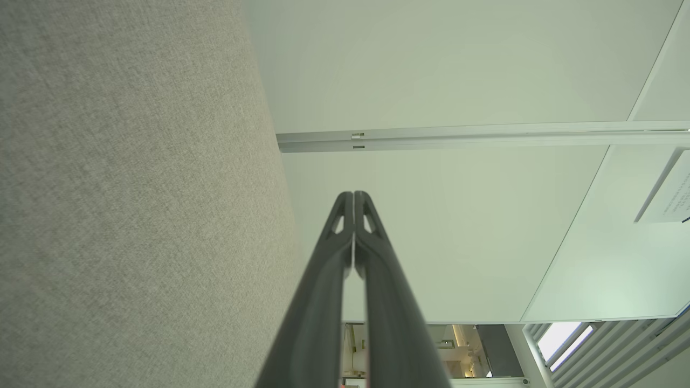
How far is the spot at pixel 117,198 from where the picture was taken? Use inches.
5.8 inches

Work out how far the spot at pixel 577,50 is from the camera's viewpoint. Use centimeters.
56.0 centimeters

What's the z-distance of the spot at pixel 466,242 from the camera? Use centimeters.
96.5 centimeters

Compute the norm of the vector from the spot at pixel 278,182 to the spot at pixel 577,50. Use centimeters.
70.5 centimeters

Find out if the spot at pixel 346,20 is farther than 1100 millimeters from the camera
no

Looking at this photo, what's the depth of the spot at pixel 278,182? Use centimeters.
41.7 centimeters

